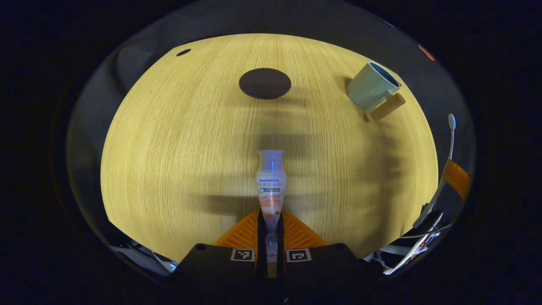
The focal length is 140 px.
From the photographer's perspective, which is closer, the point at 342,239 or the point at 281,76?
the point at 342,239

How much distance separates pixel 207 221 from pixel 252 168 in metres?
0.091

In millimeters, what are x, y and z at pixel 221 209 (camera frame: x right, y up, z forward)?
(-55, -69, 134)

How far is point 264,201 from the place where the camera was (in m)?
0.114

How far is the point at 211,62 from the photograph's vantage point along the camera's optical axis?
7.07 inches

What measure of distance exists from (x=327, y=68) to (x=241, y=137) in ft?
0.755

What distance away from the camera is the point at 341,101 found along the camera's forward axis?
181 millimetres

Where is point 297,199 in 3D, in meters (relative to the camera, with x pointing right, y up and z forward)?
(0.030, -0.056, 0.143)

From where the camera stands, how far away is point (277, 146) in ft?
0.505

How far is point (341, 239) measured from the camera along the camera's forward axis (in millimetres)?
135

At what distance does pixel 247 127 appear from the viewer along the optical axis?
0.512 feet

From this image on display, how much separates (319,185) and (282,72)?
0.200 meters

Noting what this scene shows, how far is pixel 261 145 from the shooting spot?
15.3cm

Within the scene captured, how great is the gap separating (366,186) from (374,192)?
0.077 feet

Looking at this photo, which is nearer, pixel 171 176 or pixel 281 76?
pixel 171 176

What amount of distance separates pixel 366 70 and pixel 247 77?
18.8 cm

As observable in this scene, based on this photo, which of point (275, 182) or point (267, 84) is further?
point (267, 84)

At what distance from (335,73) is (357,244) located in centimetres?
34.9

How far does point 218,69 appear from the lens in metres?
0.175

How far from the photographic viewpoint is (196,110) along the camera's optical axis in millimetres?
155

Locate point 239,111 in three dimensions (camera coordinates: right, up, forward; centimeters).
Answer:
(-3.9, 6.3, 15.9)
